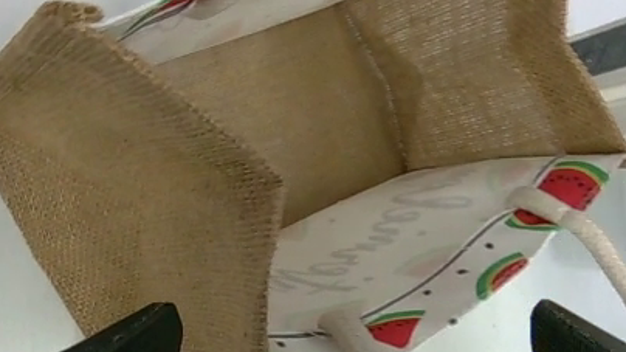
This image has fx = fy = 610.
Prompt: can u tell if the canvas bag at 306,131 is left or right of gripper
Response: Left, that's it.

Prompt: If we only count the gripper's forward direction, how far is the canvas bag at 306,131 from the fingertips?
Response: Approximately 7.2 inches.

